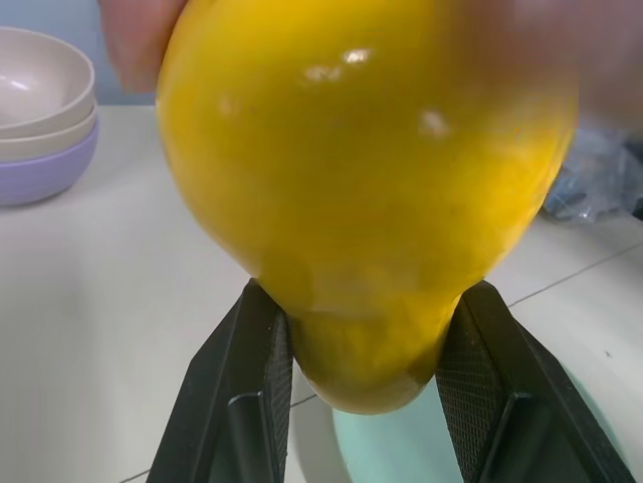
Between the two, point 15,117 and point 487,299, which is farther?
point 15,117

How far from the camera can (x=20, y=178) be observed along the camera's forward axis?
28.8cm

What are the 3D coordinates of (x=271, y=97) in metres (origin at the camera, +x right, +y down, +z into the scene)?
(-0.008, -0.022, 0.060)

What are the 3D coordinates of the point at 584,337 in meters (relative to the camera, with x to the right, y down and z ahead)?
(0.243, 0.087, 0.365)

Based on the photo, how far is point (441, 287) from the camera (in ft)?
0.21

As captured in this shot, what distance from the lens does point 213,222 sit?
63mm

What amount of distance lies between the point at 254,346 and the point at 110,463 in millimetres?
189

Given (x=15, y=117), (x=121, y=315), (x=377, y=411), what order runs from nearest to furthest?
1. (x=377, y=411)
2. (x=121, y=315)
3. (x=15, y=117)

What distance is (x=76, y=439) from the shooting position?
0.20 metres

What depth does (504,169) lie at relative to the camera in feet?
0.20

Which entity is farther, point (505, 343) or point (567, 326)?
point (567, 326)

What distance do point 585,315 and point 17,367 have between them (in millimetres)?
463

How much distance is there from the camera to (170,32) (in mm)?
65

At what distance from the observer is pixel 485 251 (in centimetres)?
6.0

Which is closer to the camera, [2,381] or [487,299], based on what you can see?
[487,299]

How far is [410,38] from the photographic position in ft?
0.19

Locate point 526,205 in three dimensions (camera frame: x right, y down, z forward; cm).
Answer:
(3.2, -0.6, 6.2)

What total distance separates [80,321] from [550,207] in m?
0.52

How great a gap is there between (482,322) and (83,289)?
0.909ft

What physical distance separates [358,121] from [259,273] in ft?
0.10

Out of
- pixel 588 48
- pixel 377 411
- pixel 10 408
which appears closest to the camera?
pixel 588 48

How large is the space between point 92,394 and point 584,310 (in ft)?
1.41

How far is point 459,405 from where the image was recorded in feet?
0.24
